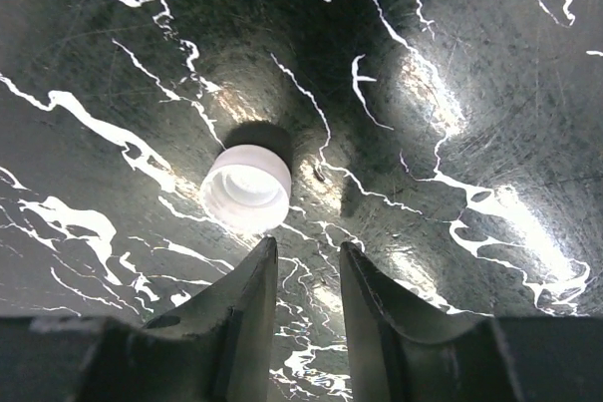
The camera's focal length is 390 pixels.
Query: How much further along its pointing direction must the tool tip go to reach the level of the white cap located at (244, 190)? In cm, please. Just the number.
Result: 1.2
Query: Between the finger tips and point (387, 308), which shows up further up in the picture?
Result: the finger tips
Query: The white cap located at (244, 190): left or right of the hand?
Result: left
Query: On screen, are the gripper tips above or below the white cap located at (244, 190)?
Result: below
